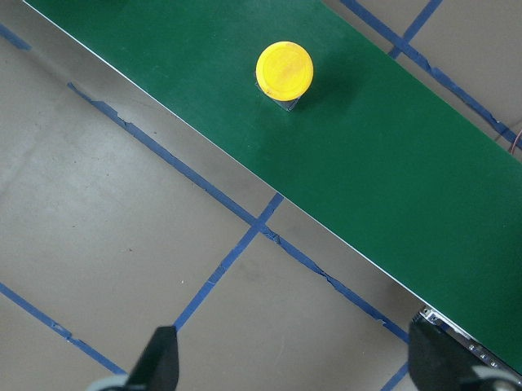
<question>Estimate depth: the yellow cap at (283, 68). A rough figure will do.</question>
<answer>258 mm.</answer>
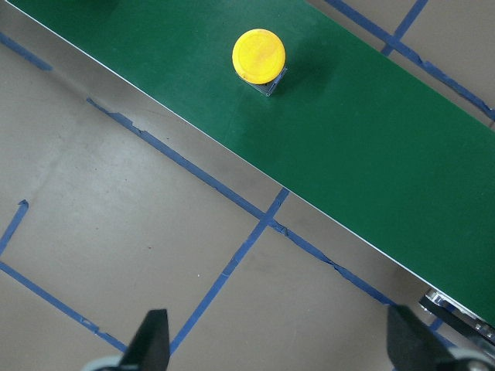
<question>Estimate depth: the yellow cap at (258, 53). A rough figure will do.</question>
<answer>252 mm.</answer>
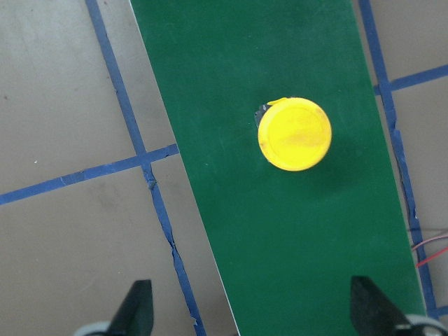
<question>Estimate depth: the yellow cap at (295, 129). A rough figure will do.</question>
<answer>178 mm.</answer>
